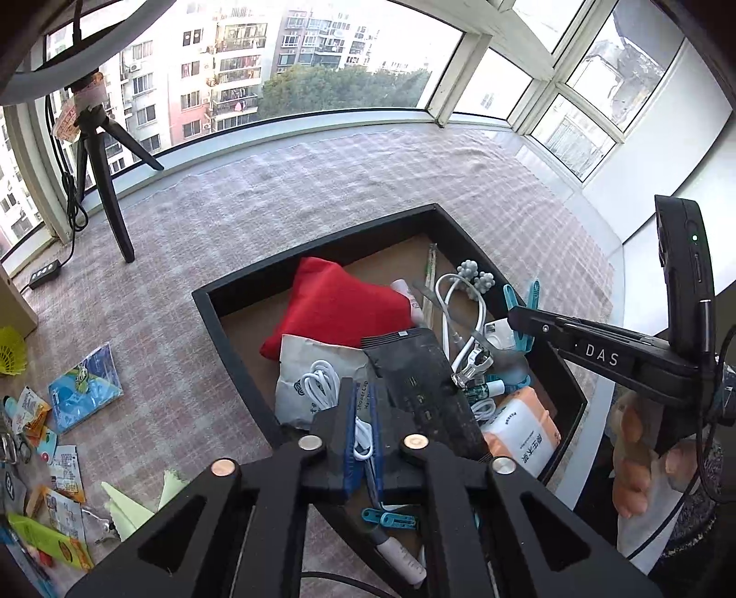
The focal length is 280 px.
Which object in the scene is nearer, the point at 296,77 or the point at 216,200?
the point at 216,200

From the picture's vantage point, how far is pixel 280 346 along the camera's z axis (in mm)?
221

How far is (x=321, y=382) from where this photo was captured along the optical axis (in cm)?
21.0

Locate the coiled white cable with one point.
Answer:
(322, 389)

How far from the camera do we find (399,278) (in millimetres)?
333

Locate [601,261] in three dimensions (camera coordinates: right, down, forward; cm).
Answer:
(71.3, -15.3, 61.4)

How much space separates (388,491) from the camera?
0.205 ft

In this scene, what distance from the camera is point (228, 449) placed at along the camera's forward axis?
0.200 m

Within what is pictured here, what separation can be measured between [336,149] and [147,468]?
0.526 metres

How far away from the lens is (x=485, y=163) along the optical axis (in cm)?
61.3

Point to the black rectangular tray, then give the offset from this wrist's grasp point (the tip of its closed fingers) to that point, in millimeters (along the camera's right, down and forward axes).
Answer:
(239,331), offset (-117, -17, 118)

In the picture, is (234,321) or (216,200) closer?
(234,321)

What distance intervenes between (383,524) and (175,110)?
1.820ft

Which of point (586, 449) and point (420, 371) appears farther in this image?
point (586, 449)

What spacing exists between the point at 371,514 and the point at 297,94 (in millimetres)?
611

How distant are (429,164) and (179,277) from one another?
489 millimetres

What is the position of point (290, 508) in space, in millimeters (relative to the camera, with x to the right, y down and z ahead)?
(-16, 43, 50)

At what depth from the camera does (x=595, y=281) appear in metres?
0.529

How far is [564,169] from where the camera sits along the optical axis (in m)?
0.953
